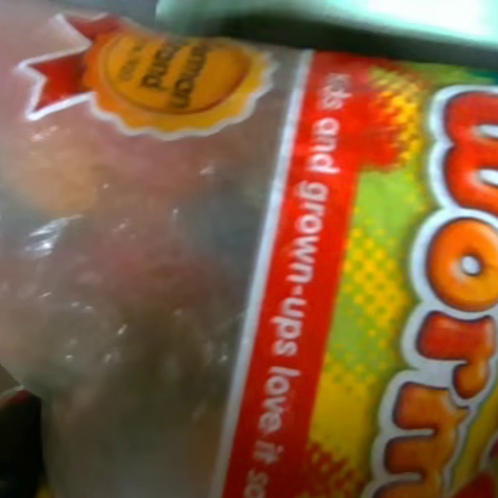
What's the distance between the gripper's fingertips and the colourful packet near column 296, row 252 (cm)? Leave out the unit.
4.6
